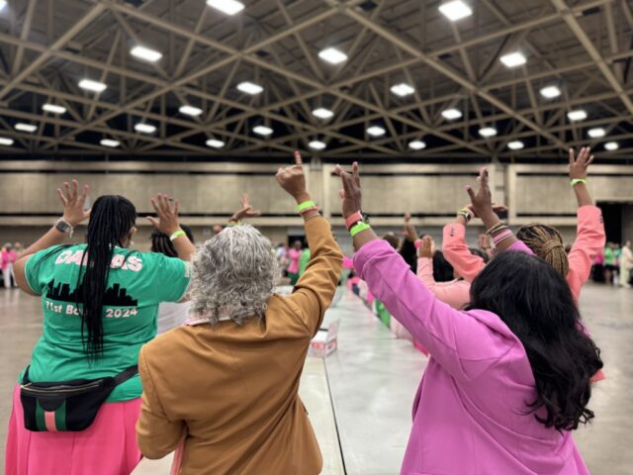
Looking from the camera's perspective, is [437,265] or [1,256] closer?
[437,265]

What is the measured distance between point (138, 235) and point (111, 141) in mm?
5001

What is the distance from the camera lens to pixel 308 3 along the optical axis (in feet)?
34.1

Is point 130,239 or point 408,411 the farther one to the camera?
point 408,411

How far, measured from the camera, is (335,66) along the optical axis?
14117 mm

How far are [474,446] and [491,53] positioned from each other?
13.9m

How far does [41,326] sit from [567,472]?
31.5 ft

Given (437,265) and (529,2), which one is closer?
(437,265)

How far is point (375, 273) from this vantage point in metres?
1.27

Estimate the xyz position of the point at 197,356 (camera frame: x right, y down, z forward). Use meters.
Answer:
(-0.32, 0.32, 1.19)

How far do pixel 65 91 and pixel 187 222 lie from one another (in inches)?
315

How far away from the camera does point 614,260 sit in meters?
18.2

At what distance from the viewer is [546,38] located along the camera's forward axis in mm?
11875

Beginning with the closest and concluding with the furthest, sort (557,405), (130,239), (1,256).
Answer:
(557,405)
(130,239)
(1,256)

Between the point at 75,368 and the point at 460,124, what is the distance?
17.5 meters

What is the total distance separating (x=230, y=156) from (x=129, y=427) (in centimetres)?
2168

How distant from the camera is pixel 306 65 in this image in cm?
1413

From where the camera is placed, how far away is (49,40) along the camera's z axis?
31.3 ft

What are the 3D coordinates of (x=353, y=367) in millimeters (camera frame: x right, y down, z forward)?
(420, 1472, 4992)

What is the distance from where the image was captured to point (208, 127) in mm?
17203

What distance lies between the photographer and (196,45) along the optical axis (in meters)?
12.6

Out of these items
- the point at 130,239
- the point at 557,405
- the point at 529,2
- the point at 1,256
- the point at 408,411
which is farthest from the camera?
the point at 1,256

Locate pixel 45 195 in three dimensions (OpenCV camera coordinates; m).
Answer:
(-13.04, -2.02, 21.19)
